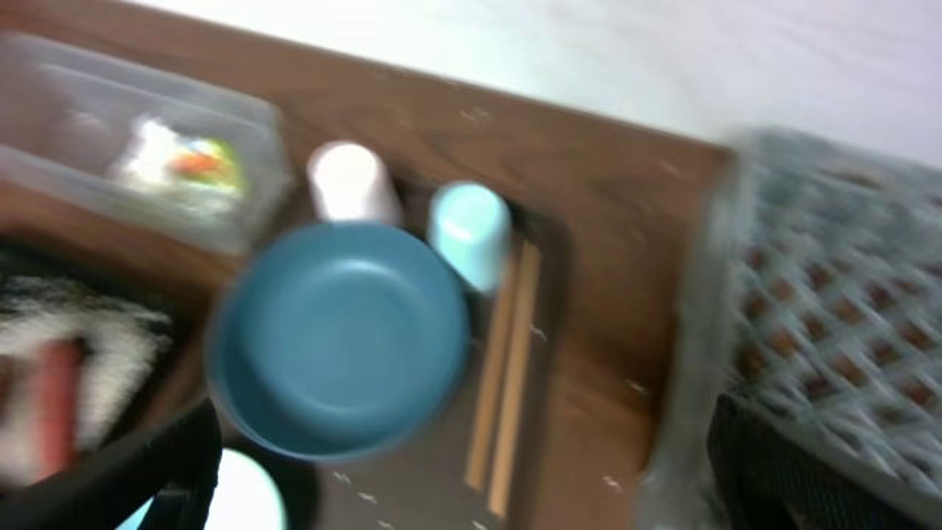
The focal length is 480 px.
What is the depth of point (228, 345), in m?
0.39
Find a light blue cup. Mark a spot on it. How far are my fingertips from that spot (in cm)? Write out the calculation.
Where the fingertips would meet: pixel (465, 438), depth ≈ 9.5 cm
Light blue cup: pixel (468, 223), depth ≈ 39.0 cm
Forward = object depth - fingertip depth = 39.0 - 9.5 = 29.5 cm
Right of the fingertips ≈ 0.2 cm
Down from the fingertips ≈ -6.7 cm
Straight-line distance = √(forward² + right² + down²) = √(29.5² + 0.2² + (-6.7)²) = 30.3 cm
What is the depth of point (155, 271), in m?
0.46
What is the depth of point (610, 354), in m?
0.43
